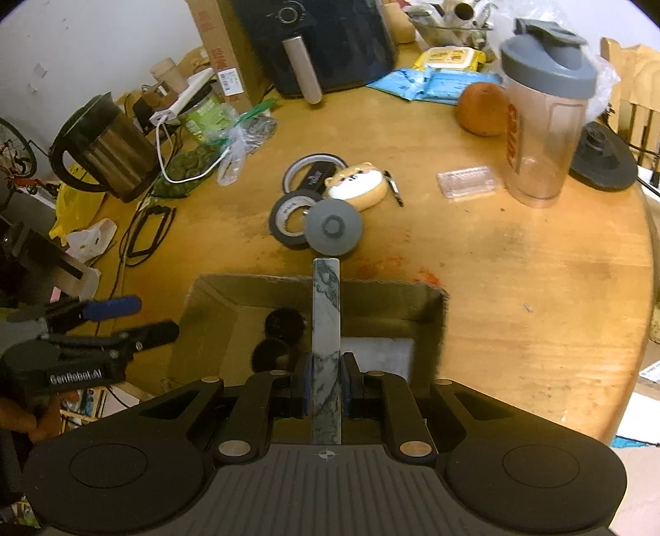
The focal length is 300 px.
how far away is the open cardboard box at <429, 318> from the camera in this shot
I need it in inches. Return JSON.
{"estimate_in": 9.8}
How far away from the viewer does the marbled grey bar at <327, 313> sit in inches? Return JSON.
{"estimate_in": 5.0}
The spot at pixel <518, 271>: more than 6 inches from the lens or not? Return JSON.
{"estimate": true}
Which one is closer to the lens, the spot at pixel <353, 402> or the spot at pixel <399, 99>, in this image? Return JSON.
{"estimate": "spot at pixel <353, 402>"}
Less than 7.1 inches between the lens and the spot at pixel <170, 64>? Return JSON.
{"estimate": false}
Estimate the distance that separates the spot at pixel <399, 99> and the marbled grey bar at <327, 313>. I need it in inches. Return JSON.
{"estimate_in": 18.7}
